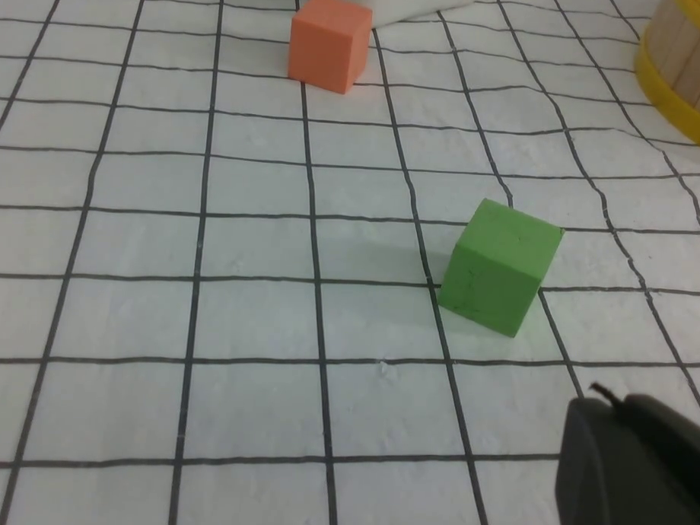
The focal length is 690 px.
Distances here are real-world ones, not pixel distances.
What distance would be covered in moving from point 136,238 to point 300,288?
73 mm

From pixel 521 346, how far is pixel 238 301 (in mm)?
113

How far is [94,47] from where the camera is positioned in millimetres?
390

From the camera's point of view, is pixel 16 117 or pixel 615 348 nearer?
pixel 615 348

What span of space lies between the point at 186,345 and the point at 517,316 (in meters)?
0.126

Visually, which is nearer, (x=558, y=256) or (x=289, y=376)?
(x=289, y=376)

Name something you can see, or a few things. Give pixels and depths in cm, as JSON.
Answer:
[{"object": "green cube", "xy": [499, 268], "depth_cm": 25.6}]

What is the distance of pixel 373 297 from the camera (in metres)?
0.279

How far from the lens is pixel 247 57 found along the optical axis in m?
0.403

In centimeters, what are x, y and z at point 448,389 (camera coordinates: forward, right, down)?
(25.2, 3.6, 4.7)

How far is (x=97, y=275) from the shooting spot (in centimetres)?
26.9

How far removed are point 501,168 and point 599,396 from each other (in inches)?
5.53

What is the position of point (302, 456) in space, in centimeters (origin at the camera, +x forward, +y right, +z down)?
(22.6, -1.6, 6.4)

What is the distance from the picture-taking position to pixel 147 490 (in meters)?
0.211

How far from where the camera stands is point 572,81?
432mm

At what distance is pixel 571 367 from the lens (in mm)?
267

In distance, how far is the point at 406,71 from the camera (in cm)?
41.5

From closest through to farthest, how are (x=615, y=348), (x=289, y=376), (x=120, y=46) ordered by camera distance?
(x=289, y=376) < (x=615, y=348) < (x=120, y=46)
